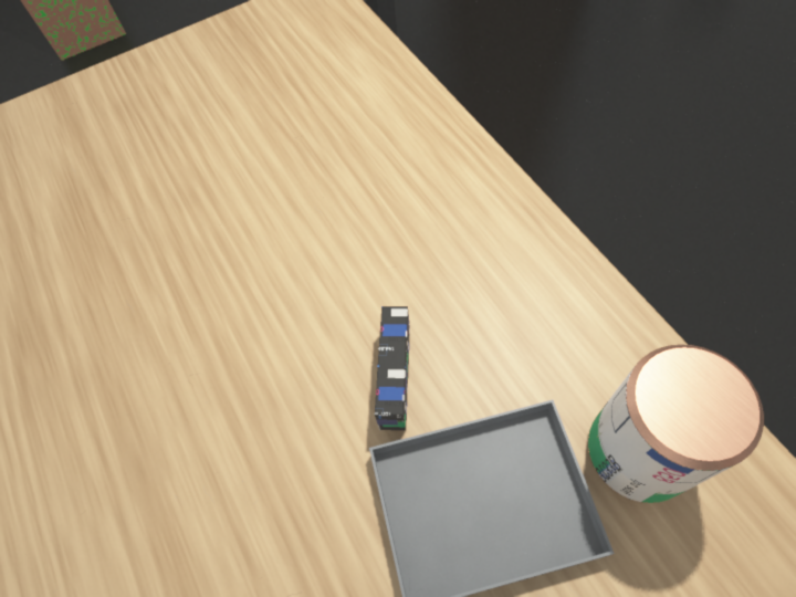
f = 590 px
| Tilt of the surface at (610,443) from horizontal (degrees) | 90 degrees |
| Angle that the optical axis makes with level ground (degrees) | 61 degrees |
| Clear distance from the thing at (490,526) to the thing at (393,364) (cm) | 1.0cm |
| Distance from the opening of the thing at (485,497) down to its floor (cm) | 1.6cm |
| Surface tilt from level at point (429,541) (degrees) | 0 degrees |
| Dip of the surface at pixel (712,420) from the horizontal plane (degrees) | 0 degrees |
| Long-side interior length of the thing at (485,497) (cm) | 13.5cm |
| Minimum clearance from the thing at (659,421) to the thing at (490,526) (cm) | 1.3cm |
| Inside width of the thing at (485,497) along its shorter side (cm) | 10.4cm |
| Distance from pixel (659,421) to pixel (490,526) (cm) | 14.5cm |
